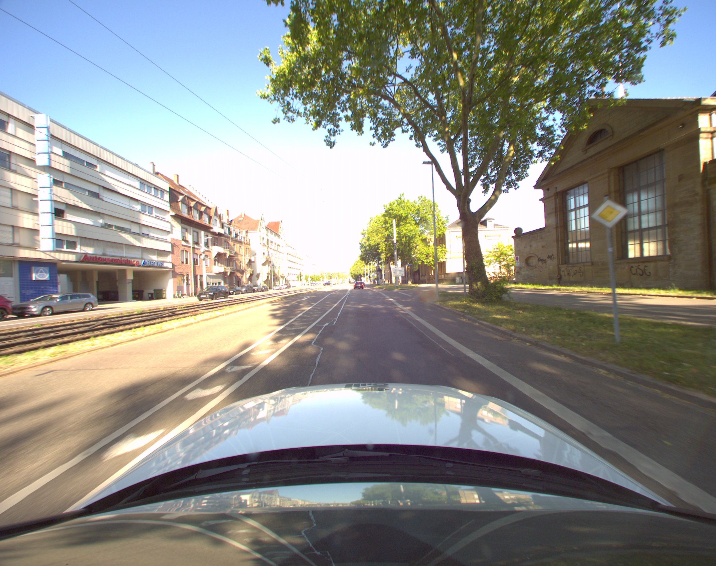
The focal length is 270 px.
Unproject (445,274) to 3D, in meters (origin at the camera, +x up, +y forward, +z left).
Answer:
(1.21, 44.22, -13.69)

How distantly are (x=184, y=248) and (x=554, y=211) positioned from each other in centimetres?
4603

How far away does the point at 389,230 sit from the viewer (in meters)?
43.9

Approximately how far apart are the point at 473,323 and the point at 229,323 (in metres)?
9.03

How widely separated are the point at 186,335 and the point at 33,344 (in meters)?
4.69

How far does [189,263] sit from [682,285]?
50.9 metres

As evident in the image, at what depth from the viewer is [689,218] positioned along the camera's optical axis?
1198cm

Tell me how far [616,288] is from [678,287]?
2099 millimetres

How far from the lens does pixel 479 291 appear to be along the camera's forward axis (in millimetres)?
12726

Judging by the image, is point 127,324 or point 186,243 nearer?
point 127,324

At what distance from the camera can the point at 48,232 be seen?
21.4 m

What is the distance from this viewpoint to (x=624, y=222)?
15500 millimetres

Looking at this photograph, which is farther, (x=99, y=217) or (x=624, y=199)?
(x=99, y=217)

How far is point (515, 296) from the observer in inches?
579

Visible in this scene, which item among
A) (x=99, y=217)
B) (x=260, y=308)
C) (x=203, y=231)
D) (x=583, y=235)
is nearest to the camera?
(x=260, y=308)

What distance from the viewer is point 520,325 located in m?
7.97

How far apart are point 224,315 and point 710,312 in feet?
53.8

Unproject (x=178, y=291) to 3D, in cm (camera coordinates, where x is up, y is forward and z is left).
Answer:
(-138, 3724, 2563)

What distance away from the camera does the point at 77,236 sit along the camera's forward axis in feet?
81.7

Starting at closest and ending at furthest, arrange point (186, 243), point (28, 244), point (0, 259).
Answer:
point (0, 259), point (28, 244), point (186, 243)

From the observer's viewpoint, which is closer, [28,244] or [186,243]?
[28,244]

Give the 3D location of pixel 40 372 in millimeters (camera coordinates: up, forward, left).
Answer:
(-1587, 4730, 5689)

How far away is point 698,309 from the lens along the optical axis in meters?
7.60
